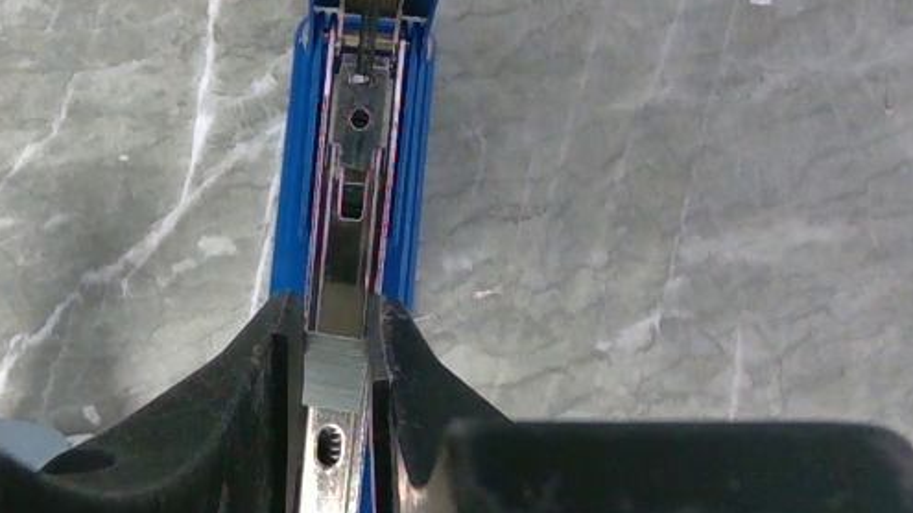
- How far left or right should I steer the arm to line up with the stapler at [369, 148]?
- 0.6 cm to the right
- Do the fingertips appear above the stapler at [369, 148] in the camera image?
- no
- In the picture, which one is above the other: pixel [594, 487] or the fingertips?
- the fingertips
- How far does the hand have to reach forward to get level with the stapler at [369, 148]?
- 3.5 cm
